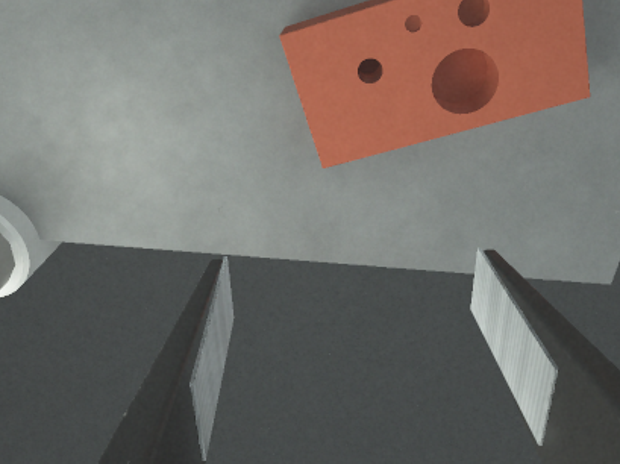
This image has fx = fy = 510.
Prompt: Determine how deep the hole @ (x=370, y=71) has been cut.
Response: 1.0 inches

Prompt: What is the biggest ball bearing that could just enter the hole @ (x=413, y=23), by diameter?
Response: 0.4 inches

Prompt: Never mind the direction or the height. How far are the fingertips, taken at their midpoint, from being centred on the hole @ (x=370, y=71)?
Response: 0.7 inches

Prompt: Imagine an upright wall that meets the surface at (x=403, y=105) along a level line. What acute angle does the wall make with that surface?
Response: 90 deg

